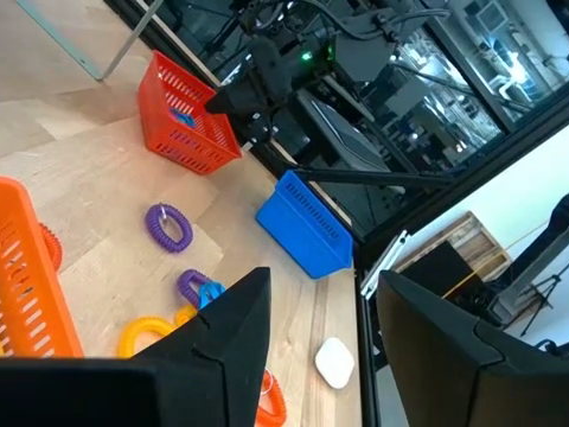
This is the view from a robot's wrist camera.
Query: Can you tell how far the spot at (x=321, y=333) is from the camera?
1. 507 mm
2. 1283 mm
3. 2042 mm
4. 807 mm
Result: 1.
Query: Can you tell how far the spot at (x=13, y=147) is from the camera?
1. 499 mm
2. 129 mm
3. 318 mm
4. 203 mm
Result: 3.
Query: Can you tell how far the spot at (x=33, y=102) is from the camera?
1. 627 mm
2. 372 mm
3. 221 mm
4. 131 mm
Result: 2.
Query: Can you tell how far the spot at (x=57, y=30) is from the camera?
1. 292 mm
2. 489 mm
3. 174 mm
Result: 2.
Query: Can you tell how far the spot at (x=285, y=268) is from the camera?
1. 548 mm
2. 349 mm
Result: 1.
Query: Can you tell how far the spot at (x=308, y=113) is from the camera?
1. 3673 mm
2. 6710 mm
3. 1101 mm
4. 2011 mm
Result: 3.
